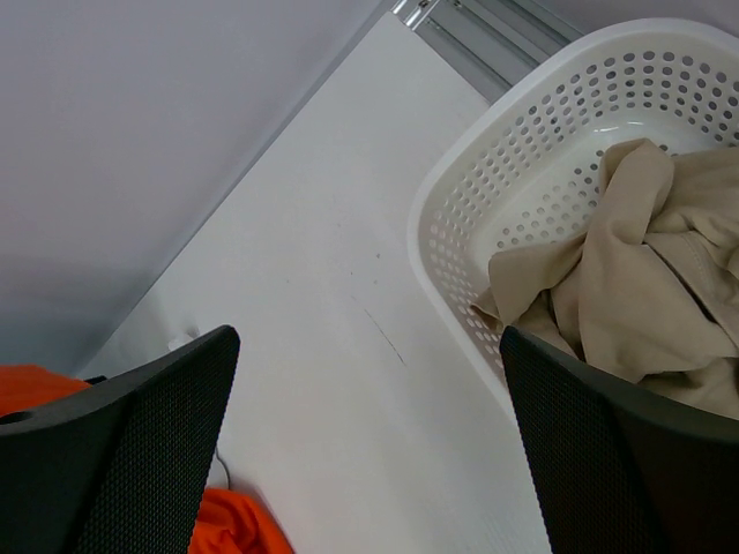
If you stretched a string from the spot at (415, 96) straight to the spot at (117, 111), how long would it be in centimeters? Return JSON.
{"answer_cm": 31.9}

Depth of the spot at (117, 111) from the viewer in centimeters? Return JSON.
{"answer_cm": 48.0}

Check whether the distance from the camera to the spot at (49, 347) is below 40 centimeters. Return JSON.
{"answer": false}

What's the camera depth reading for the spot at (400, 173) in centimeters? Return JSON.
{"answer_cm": 46.0}

